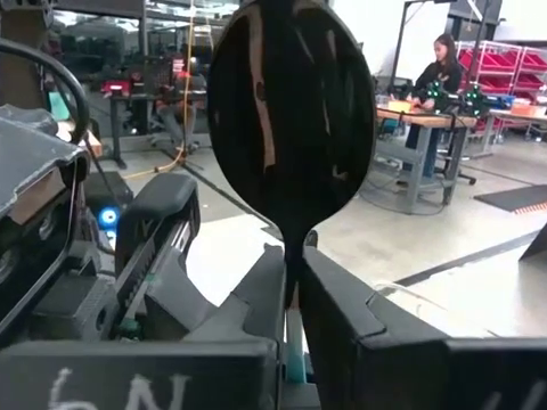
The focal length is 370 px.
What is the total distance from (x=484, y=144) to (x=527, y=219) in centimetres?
253.9

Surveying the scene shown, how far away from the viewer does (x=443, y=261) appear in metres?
2.524

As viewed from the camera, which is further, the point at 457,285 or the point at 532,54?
the point at 532,54

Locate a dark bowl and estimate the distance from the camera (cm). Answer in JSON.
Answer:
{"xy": [292, 125], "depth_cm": 9.3}

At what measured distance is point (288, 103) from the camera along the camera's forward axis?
92mm

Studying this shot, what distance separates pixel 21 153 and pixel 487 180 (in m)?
4.946

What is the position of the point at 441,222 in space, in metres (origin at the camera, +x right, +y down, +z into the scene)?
(1.403, 0.147, 3.127)

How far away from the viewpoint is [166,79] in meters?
4.162

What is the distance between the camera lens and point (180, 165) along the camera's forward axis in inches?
164.28

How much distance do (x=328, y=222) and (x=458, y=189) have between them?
6.018 feet

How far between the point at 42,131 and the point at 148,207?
64mm

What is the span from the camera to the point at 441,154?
3.672 m

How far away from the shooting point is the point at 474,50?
4069mm

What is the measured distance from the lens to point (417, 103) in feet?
11.372

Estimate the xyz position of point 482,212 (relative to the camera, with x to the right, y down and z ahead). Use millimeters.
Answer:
(1904, 67, 3409)

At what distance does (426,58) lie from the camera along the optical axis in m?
3.982

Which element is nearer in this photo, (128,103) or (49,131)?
(49,131)

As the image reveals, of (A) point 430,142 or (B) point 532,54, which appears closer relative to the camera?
(A) point 430,142
